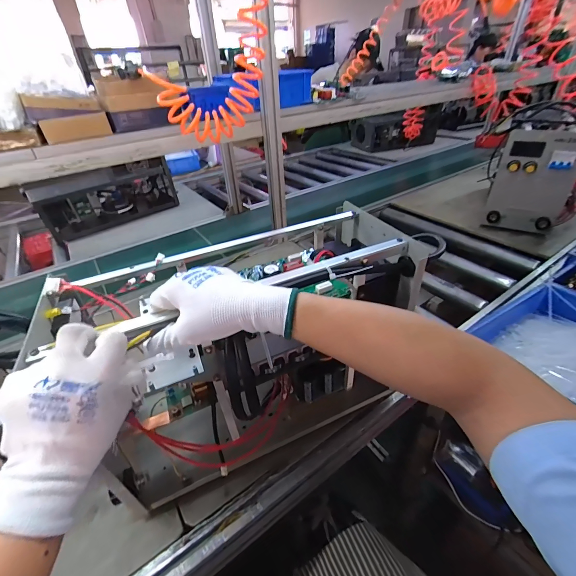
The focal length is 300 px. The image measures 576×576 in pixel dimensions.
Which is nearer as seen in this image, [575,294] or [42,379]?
[42,379]

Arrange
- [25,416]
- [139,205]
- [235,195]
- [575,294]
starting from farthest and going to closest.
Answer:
[139,205] → [235,195] → [575,294] → [25,416]

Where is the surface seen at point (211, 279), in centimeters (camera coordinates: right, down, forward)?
(-7.4, -0.8, 29.4)

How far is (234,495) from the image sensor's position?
45.9cm

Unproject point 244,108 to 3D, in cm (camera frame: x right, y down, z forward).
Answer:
(-10.0, -40.9, 68.8)

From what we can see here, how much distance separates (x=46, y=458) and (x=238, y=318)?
0.172m

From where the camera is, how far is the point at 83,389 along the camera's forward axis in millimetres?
233

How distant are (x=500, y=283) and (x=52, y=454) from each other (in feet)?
3.413

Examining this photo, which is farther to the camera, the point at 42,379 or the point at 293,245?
the point at 293,245

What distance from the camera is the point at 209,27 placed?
96.7 centimetres

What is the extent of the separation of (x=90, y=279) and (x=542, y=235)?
4.340 feet

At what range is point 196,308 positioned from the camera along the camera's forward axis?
27.2 cm

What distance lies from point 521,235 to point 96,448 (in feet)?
4.251

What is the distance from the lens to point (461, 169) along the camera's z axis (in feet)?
5.926

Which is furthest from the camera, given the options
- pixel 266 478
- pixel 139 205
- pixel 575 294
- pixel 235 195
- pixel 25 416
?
pixel 139 205

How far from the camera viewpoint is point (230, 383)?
360 millimetres

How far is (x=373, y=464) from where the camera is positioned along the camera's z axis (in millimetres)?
1099

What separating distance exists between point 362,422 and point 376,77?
224.6 centimetres

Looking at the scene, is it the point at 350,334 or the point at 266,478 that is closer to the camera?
the point at 350,334

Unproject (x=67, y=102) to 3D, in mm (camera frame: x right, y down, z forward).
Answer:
(-465, -391, 638)

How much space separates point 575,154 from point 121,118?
1.271 meters

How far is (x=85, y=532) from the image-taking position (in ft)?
1.403

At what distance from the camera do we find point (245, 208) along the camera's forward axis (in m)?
1.340
